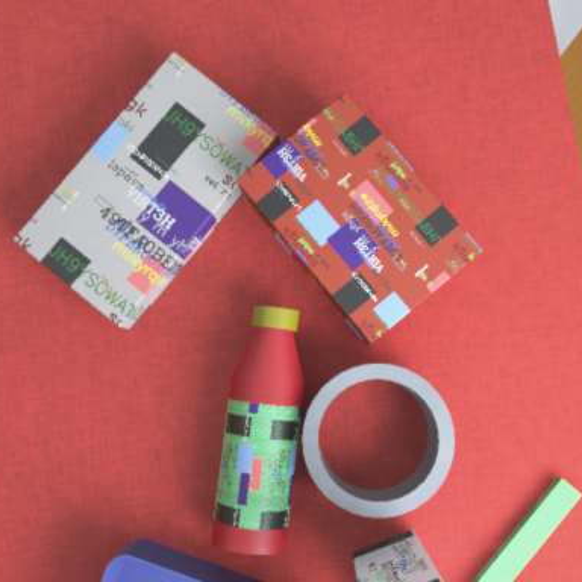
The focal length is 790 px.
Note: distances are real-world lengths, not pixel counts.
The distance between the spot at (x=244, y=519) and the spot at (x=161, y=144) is 24.9 centimetres.
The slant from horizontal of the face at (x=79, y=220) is 0°.
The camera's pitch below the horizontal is 84°.
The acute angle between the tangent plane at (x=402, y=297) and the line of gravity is 90°.
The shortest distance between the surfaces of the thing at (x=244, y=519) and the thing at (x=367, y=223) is 2.2 centimetres.
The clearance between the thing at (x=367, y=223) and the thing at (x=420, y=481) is 1.3 centimetres.
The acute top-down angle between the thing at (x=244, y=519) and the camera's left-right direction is 83°.
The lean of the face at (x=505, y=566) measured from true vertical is 89°.
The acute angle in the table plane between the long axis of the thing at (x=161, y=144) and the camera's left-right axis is 51°.
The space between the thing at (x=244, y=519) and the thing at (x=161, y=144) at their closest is 5.9 centimetres.
